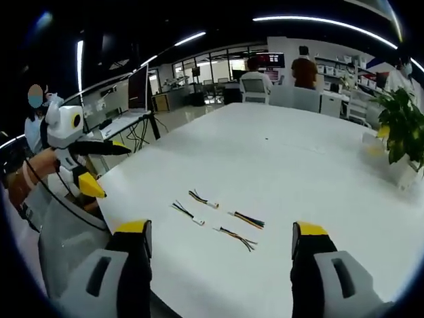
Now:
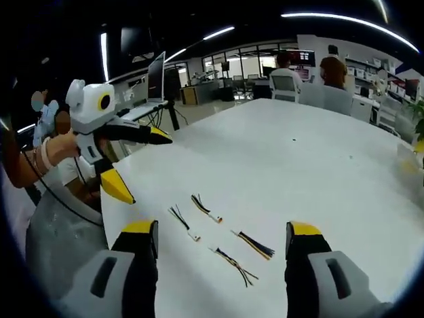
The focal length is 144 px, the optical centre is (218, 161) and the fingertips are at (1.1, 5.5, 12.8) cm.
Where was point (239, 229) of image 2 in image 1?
[234, 210]
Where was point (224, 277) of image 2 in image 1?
[231, 248]
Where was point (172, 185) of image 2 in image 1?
[168, 185]
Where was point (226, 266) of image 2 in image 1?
[230, 239]
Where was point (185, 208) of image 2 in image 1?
[186, 202]
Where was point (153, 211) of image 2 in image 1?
[156, 209]
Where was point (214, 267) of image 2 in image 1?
[220, 241]
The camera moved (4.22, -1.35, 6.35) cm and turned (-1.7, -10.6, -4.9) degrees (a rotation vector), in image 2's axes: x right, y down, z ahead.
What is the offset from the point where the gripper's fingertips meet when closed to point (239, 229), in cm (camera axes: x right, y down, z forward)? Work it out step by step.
In image 1: (234, 210)
Lens distortion: too large to triangulate
Depth ≈ 21.9 cm
Right of the camera ≈ 3.5 cm
Down from the camera ≈ 11.5 cm
Offset = (right, down, depth) - fingertips = (3.5, 11.5, 21.9) - (1.1, 5.5, 12.8) = (2.4, 6.0, 9.1) cm
Is that point where the fingertips would close? no
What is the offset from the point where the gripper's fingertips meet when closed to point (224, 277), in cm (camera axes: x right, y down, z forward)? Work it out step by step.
In image 1: (231, 248)
Lens distortion: too large to triangulate
Depth ≈ 15.3 cm
Right of the camera ≈ 0.9 cm
Down from the camera ≈ 16.4 cm
Offset = (right, down, depth) - fingertips = (0.9, 16.4, 15.3) - (1.1, 5.5, 12.8) = (-0.2, 10.9, 2.5) cm
Is that point where the fingertips would close? no
